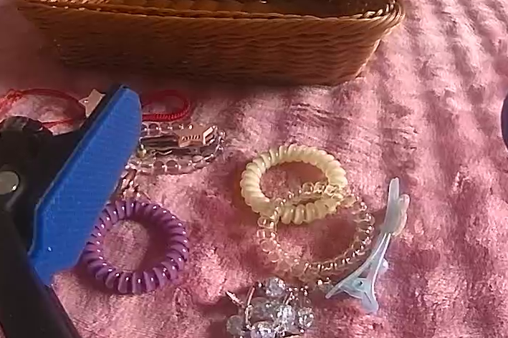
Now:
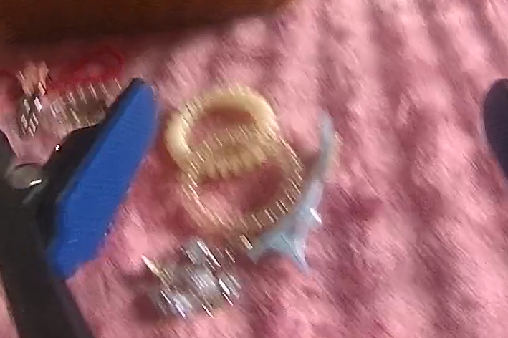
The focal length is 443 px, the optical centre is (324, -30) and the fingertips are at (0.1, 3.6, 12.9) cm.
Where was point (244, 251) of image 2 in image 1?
[318, 290]
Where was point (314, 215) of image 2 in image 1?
[382, 262]
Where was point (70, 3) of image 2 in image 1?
[137, 38]
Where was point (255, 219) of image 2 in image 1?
[327, 263]
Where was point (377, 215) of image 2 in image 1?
[434, 266]
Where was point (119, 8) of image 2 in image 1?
[187, 53]
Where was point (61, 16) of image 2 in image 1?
[125, 50]
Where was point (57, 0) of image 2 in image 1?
[124, 33]
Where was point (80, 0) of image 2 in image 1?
[148, 38]
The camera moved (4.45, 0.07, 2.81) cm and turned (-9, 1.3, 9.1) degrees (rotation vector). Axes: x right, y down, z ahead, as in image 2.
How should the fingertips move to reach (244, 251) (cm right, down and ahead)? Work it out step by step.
Same point in image 1: (318, 290)
Lens distortion: too large to triangulate
Estimated depth ≈ 14.6 cm
Right of the camera ≈ -3.1 cm
Down from the camera ≈ 11.0 cm
Offset = (right, down, depth) - fingertips = (-3.1, 11.0, 14.6) - (0.1, 3.6, 12.9) = (-3.2, 7.4, 1.7) cm
Between the fingers? no
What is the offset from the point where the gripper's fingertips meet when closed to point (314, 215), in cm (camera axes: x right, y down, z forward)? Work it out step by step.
Same point in image 1: (382, 262)
Lens distortion: too large to triangulate
Estimated depth ≈ 16.0 cm
Right of the camera ≈ -0.4 cm
Down from the camera ≈ 9.9 cm
Offset = (right, down, depth) - fingertips = (-0.4, 9.9, 16.0) - (0.1, 3.6, 12.9) = (-0.5, 6.3, 3.1) cm
Between the fingers? no
